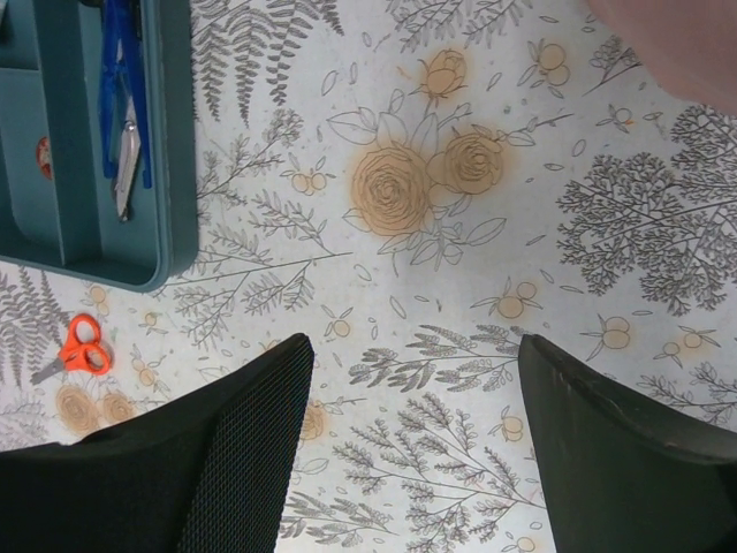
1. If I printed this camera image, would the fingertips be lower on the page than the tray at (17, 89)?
Yes.
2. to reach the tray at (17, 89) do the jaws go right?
No.
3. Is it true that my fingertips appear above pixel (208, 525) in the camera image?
Yes.
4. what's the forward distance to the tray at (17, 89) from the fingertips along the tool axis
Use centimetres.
Approx. 19.2 cm.
